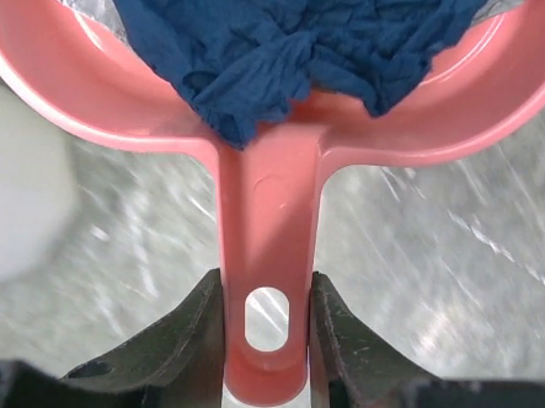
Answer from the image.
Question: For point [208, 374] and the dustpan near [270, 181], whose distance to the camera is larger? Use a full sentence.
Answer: Of point [208, 374] and the dustpan near [270, 181], the one sitting further away is the dustpan near [270, 181].

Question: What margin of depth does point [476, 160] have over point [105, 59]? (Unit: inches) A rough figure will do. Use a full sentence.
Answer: The offset in depth of point [476, 160] relative to point [105, 59] is 9 inches.

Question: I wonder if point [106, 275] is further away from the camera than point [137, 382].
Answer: Yep

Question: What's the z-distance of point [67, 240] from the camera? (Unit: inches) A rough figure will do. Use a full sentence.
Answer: The distance from the camera to point [67, 240] is 16 inches.

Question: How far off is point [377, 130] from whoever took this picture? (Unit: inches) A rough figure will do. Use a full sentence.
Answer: Measured from the camera, point [377, 130] is 5 inches away.

